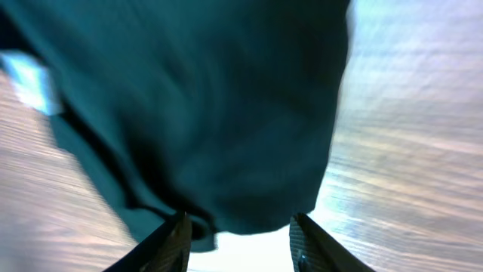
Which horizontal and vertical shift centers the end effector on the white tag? 17 centimetres to the left / 4 centimetres up
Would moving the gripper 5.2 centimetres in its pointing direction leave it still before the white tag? yep
